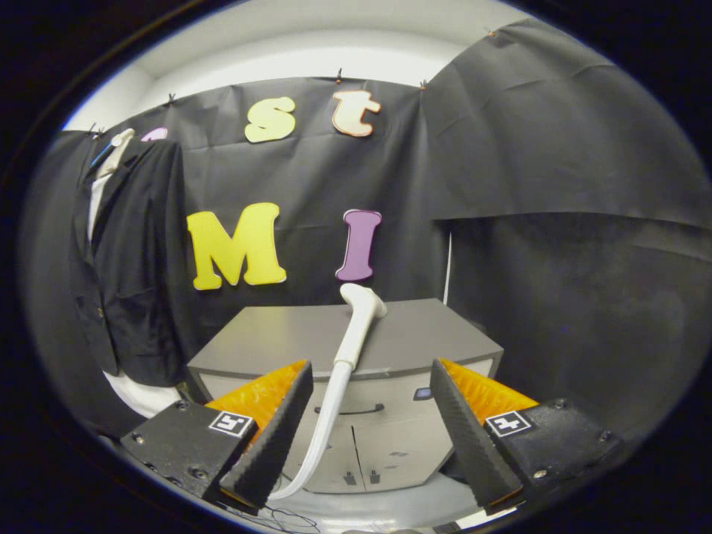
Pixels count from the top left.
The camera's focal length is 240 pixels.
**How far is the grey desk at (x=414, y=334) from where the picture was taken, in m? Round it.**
It's 0.40 meters away.

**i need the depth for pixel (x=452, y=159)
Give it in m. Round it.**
Roughly 0.62 meters.

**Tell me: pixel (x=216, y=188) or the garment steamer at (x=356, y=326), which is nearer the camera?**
It's the garment steamer at (x=356, y=326).

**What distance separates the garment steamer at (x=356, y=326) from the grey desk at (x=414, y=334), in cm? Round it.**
Best guess: 11 centimeters.

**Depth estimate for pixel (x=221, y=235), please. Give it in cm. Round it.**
Depth: 76 centimeters.

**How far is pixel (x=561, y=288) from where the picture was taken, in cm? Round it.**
Roughly 35 centimeters.

